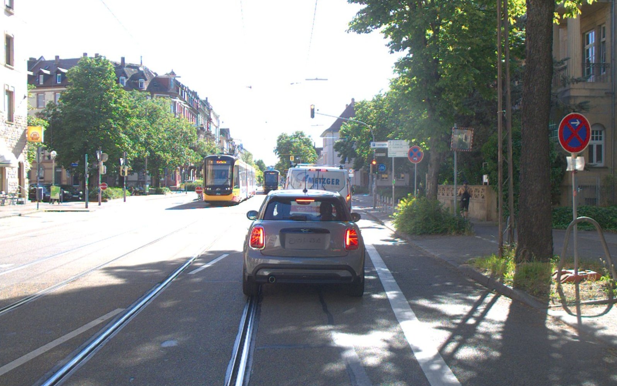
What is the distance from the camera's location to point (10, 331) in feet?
21.6

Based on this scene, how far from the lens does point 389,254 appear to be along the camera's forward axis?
568 inches

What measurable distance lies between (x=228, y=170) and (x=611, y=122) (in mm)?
26358

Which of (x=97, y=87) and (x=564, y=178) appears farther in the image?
(x=97, y=87)

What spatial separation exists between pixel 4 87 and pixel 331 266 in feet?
125

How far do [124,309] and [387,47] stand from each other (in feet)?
54.9

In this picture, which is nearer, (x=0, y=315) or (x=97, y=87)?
(x=0, y=315)

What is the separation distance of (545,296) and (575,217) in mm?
13681

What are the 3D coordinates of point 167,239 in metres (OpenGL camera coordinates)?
(-3.97, -1.24, -17.65)

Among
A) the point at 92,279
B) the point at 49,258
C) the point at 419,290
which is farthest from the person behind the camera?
the point at 49,258

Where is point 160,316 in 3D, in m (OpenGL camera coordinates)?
(-1.72, -1.37, -7.31)

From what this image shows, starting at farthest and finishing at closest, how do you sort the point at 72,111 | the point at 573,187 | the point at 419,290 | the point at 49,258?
the point at 72,111 > the point at 573,187 > the point at 49,258 > the point at 419,290

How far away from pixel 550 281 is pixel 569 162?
1890 centimetres

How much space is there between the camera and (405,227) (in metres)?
20.9

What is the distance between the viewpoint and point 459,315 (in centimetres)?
775

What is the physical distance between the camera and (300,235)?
8374 millimetres

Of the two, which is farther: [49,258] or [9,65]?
[9,65]

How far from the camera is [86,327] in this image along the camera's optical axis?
674cm

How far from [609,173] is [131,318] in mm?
21436

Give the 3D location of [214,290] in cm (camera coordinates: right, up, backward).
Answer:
(-136, -134, -906)

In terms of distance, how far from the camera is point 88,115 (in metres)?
59.5

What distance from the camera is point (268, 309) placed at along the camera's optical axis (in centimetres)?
776

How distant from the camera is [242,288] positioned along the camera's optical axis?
9.34 metres
